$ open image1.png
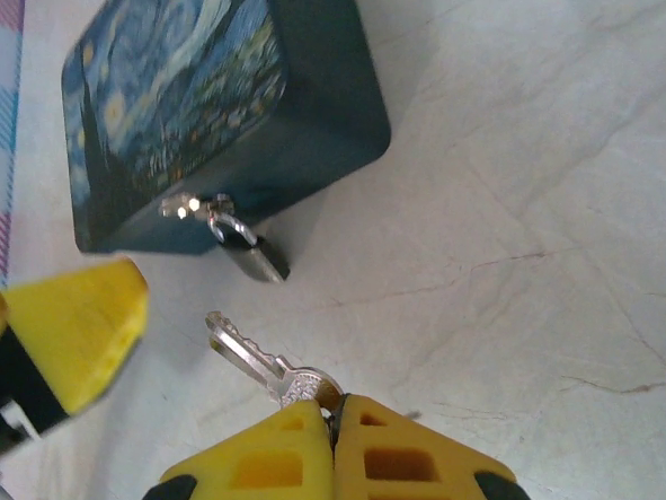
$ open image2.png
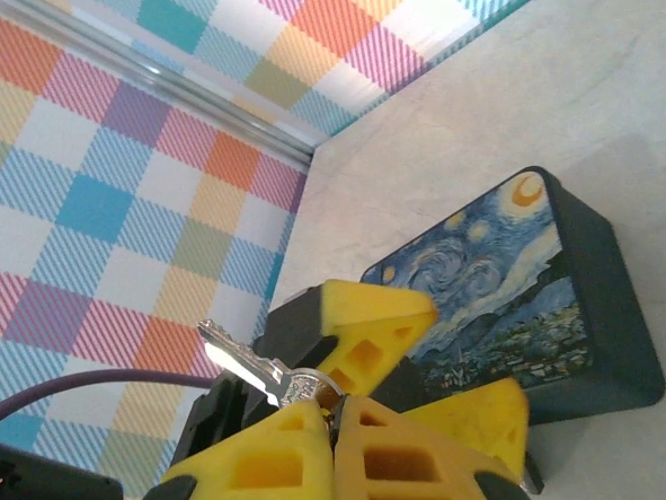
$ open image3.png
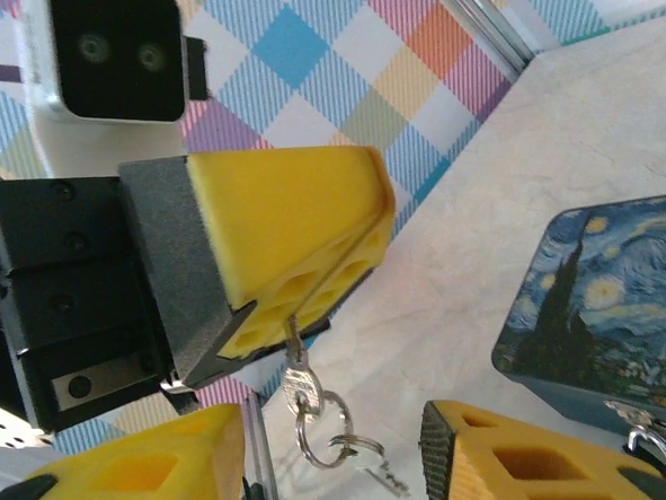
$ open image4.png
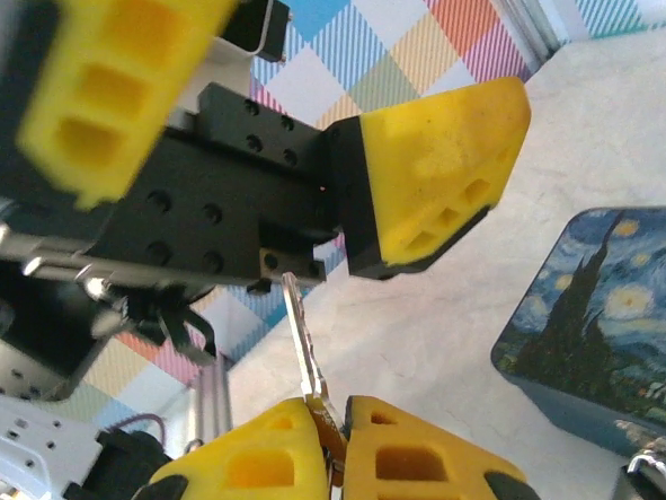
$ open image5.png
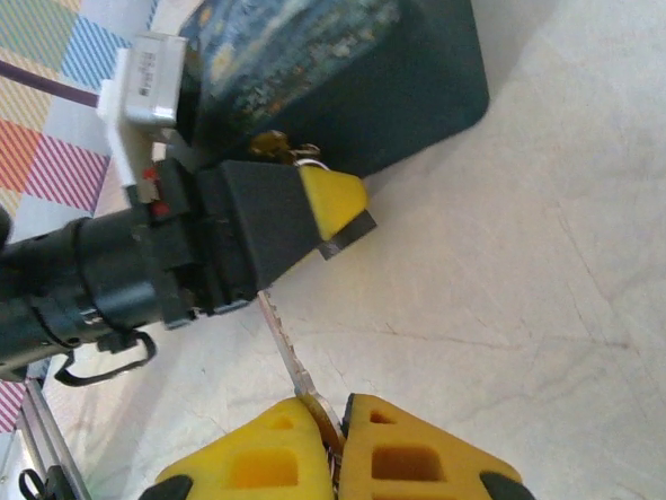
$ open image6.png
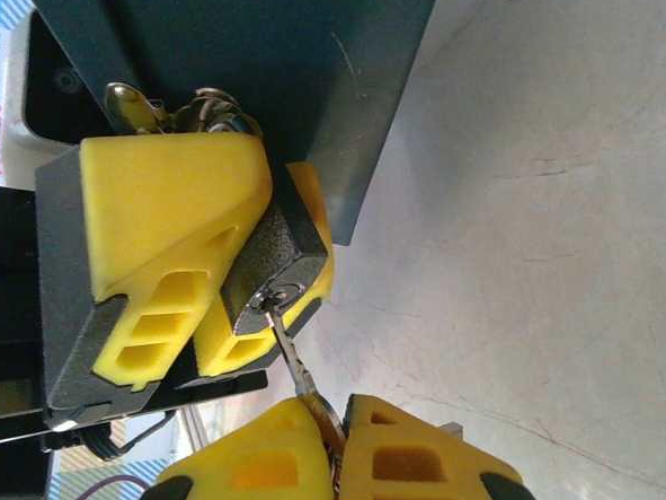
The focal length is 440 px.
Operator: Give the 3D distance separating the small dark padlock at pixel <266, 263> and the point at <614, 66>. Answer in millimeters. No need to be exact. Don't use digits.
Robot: one hundred eleven millimetres
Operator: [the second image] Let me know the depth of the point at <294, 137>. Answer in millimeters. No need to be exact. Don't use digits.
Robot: eight hundred forty-seven millimetres
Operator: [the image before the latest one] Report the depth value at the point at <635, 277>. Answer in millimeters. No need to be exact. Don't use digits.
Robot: one hundred fifty-three millimetres
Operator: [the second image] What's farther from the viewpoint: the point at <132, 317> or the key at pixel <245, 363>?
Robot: the point at <132, 317>
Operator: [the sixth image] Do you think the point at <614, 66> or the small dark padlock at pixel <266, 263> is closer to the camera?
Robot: the small dark padlock at pixel <266, 263>
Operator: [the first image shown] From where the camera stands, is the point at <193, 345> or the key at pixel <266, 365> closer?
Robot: the key at pixel <266, 365>
